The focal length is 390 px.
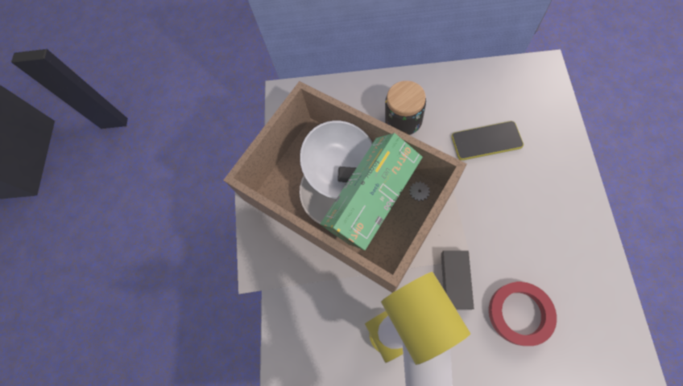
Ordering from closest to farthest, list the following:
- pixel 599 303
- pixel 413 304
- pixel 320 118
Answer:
pixel 413 304 < pixel 599 303 < pixel 320 118

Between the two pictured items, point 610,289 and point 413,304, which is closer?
point 413,304

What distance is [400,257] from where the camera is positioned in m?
0.78

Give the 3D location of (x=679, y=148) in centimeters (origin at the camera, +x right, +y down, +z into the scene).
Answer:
(154.4, -20.4, 176.7)

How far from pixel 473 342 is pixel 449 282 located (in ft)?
0.38

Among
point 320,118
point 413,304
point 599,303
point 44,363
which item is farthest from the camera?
point 44,363

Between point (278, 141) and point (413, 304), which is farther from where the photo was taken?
point (278, 141)

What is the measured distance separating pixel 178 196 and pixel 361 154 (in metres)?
1.41

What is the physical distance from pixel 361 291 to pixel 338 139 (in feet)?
1.02

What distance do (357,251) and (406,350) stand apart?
446 mm

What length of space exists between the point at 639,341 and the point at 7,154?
2467mm

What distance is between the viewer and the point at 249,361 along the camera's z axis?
1.63 metres

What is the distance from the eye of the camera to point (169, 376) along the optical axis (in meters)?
1.64

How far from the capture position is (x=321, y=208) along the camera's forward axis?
81.9cm

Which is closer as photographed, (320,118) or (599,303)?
(599,303)

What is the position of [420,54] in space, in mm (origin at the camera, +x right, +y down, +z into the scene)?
(229, -402, 1118)

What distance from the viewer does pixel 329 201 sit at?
0.83 m

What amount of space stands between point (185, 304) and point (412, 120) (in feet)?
4.64

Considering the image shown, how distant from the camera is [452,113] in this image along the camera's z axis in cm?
88.3

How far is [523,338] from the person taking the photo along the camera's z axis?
68.8 centimetres

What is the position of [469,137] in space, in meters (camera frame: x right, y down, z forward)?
(0.282, -0.123, 0.850)

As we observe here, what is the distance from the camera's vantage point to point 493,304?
2.335ft

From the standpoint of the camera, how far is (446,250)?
29.38 inches
